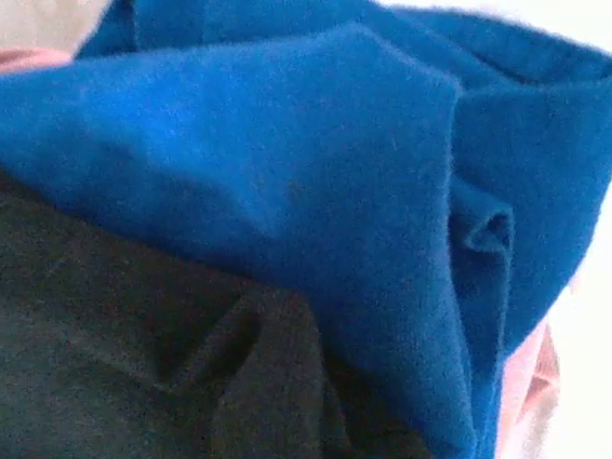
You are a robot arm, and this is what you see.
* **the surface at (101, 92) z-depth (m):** 0.095
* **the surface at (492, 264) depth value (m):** 0.093
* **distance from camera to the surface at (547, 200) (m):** 0.097
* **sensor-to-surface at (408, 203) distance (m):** 0.081
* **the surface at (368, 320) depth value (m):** 0.088
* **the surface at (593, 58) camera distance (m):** 0.107
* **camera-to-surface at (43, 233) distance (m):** 0.093
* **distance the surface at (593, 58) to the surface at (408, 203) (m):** 0.051
